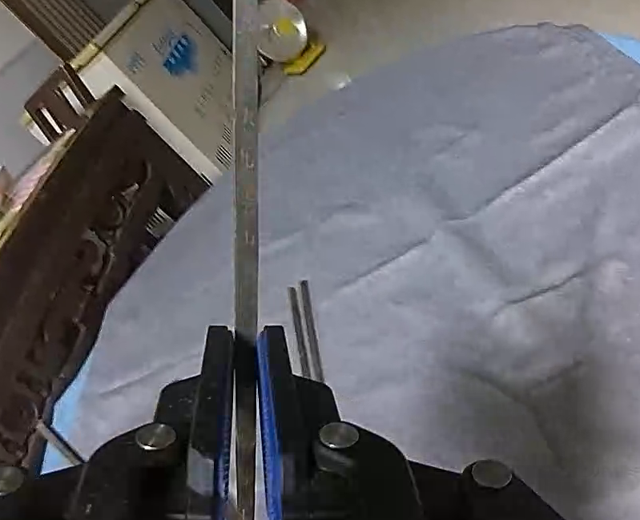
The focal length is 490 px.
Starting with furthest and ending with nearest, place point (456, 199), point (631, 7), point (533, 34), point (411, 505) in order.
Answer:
point (631, 7), point (533, 34), point (456, 199), point (411, 505)

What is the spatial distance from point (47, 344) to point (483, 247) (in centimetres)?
59.3

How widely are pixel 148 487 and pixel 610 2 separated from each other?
1942 millimetres

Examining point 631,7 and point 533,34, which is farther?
point 631,7

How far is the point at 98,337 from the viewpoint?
67.1 cm

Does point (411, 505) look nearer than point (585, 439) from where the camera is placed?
Yes

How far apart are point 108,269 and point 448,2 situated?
2.08 meters

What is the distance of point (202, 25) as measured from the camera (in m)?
2.41

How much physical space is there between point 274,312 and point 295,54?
7.815 ft

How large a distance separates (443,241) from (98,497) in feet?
1.27

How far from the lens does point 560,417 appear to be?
0.27 meters

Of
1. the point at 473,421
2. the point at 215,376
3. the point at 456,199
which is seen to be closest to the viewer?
the point at 215,376

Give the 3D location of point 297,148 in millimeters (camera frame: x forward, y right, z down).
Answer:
(676, -30, -155)

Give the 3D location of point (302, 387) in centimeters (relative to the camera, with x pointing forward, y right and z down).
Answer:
(10.5, -0.3, 2.8)

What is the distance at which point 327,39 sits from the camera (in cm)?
270.1

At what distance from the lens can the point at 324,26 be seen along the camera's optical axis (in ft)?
9.42

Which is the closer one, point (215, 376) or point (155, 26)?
point (215, 376)

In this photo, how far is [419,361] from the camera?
0.36 m

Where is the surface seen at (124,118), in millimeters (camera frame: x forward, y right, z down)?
(939, -405, -295)

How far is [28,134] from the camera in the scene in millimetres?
1859

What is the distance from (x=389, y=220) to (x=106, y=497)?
43.3 cm

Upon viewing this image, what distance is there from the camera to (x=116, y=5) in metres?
2.51

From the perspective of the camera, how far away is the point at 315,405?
98 mm
